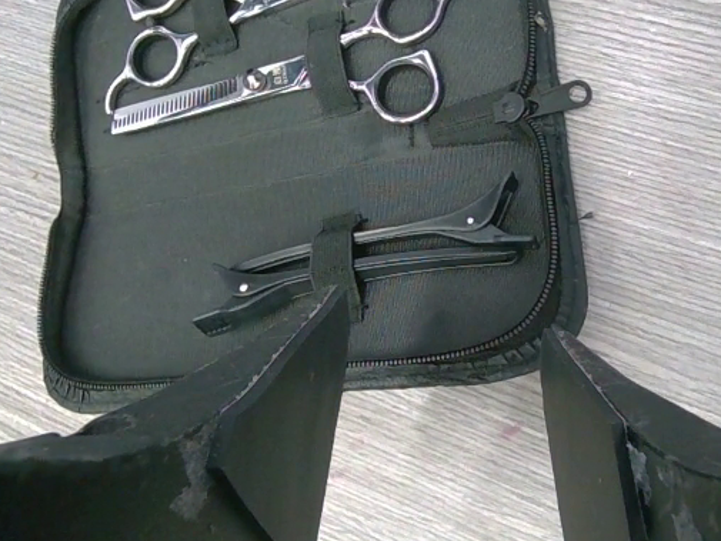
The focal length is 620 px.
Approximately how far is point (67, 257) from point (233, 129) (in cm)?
9.0

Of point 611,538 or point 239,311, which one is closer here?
point 611,538

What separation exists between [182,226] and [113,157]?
0.160 ft

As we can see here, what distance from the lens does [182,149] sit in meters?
0.273

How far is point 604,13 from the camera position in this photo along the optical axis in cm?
21.9

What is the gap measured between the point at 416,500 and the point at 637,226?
133 mm

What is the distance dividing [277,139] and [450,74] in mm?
74

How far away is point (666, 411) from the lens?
8.6 centimetres

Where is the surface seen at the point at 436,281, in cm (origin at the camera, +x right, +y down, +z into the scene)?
(2.8, 0.4, 22.3)

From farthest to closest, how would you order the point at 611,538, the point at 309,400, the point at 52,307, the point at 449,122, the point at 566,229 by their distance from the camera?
the point at 52,307, the point at 449,122, the point at 566,229, the point at 309,400, the point at 611,538

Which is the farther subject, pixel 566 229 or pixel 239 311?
pixel 239 311

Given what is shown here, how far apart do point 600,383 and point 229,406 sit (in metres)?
0.059

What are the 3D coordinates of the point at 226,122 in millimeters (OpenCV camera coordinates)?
(-54, -62, 266)

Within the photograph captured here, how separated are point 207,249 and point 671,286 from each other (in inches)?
7.13

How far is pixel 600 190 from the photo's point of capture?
0.217m

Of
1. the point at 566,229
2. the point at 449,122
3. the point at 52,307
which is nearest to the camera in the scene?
the point at 566,229

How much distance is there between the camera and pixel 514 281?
208 millimetres

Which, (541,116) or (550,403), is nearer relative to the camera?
(550,403)

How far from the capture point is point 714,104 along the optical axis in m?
0.204

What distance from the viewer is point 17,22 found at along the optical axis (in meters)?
0.315

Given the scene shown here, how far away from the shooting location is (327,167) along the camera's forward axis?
0.812ft

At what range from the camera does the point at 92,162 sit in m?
0.290

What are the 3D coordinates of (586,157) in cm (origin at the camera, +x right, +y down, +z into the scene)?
(8.3, -4.2, 21.9)
